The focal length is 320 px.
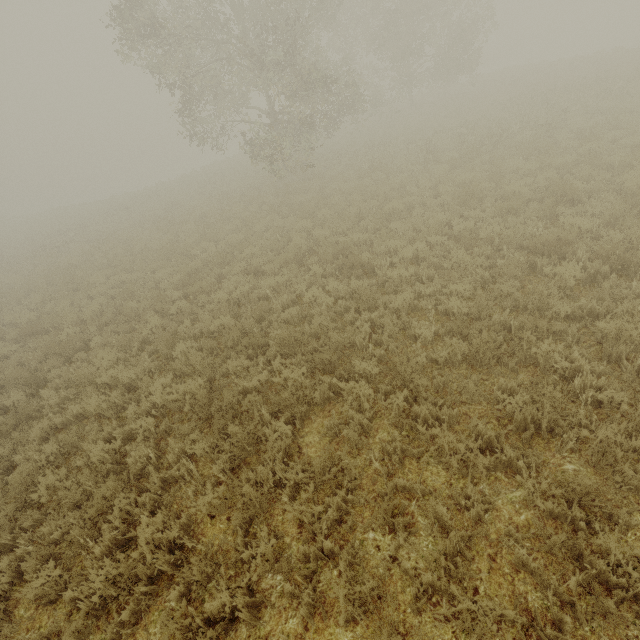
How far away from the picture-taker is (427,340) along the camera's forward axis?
589 centimetres

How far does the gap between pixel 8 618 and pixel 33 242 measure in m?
27.2

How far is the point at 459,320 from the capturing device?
552cm

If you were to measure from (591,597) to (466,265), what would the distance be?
20.0 feet

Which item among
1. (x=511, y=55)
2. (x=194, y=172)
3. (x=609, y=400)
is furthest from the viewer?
(x=511, y=55)

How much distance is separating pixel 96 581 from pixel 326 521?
273 centimetres

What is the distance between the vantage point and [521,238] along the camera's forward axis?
7406 mm

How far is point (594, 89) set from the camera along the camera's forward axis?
14773 mm

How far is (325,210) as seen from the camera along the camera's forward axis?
11.8 metres

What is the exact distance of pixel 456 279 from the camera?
6.73 metres

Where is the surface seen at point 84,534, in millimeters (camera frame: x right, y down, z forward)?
(-3248, 2959, 4414)

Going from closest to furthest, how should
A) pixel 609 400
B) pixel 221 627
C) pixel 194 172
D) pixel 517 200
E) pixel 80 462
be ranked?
pixel 221 627 < pixel 609 400 < pixel 80 462 < pixel 517 200 < pixel 194 172

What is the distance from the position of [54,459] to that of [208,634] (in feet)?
15.3

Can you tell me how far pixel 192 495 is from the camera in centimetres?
461

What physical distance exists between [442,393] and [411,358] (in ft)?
2.41

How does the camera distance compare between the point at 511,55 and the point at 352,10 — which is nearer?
the point at 352,10

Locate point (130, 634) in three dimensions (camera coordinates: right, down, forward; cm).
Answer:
(-216, 359, 365)

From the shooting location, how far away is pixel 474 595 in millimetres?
3164

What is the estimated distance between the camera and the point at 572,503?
342 cm

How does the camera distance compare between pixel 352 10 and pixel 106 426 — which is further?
pixel 352 10
